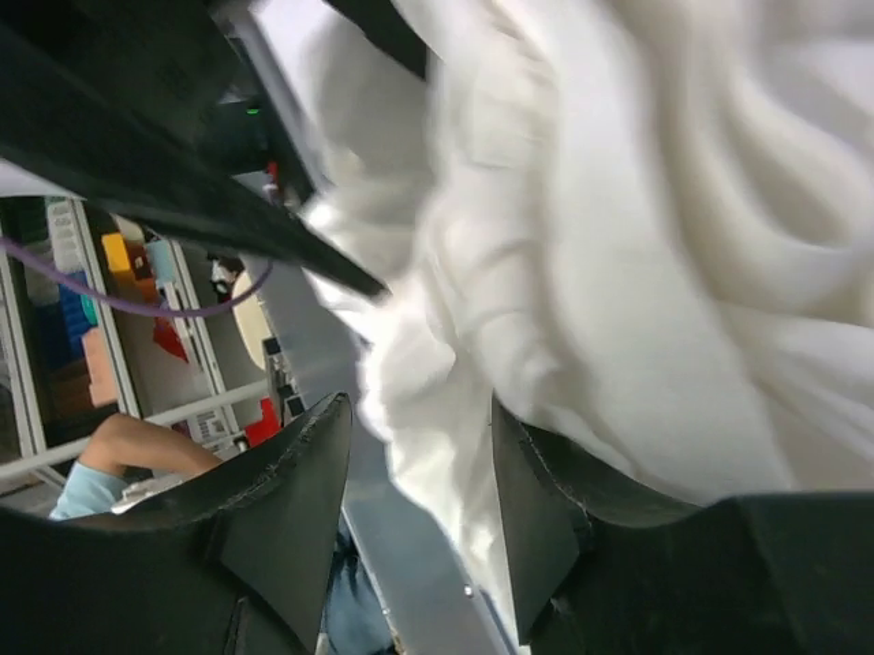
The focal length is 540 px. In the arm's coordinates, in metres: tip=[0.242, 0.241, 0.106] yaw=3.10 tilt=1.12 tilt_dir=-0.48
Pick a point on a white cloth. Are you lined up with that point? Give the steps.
White cloth: at (632, 253)
Spot straight below the gripper: (441, 394)
Error right in the image ≈ 0.044 m
Error up in the image ≈ 0.052 m
Image right, in the arm's axes = (cos(yaw), sin(yaw)) = (cos(3.10), sin(3.10)) = (-0.999, 0.042)
Image up, in the arm's axes = (-sin(yaw), cos(yaw)) = (-0.042, -0.999)
Move = error right × image right + error up × image up = 0.044 × (-0.999, 0.042) + 0.052 × (-0.042, -0.999) = (-0.046, -0.050) m
New position = tip + move = (0.242, 0.241) + (-0.046, -0.050) = (0.196, 0.191) m
Distance to move = √((-0.046)² + (-0.050)²) = 0.068 m
Lined up (within 0.02 m)? 0.068 ≥ 0.02, so no
